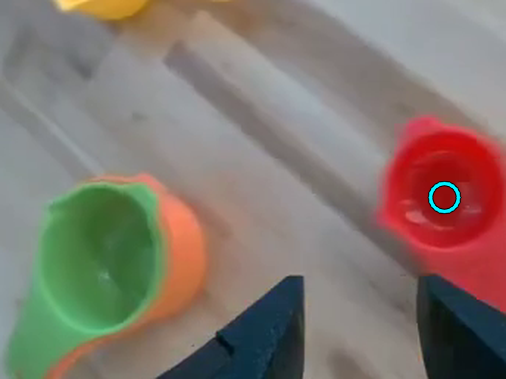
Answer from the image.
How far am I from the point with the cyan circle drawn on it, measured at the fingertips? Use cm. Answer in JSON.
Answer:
{"answer_cm": 15.5}
